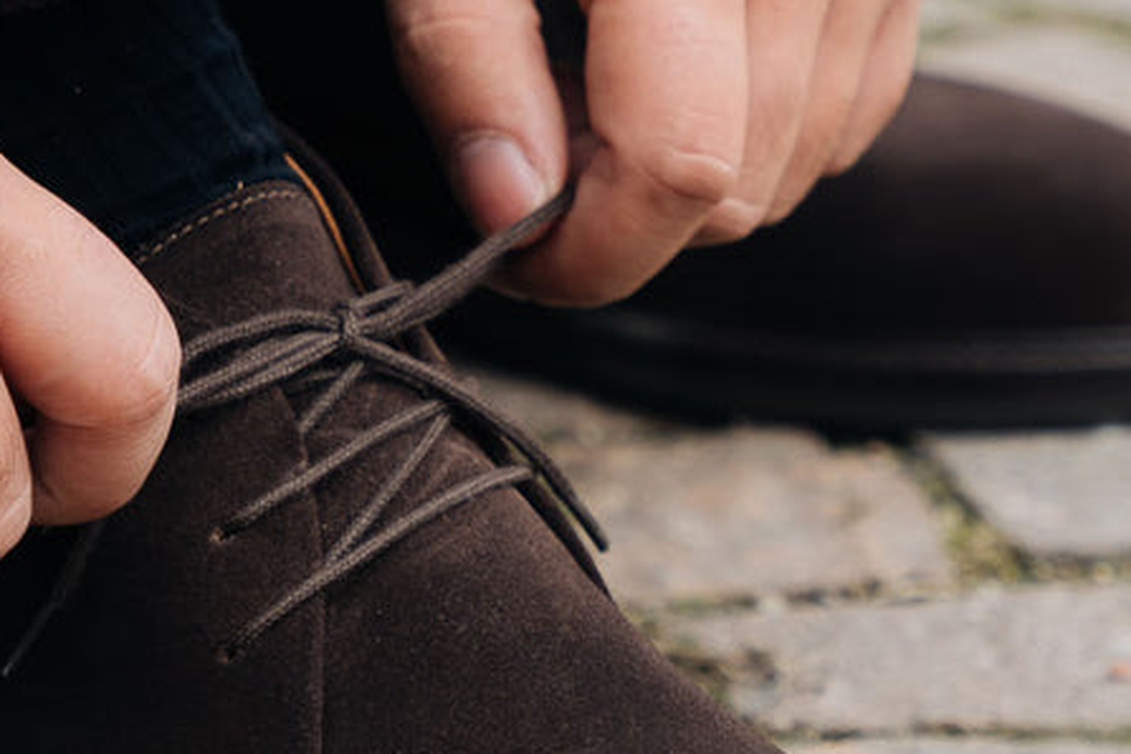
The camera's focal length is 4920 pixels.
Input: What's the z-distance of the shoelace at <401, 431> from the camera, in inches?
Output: 30.7 in
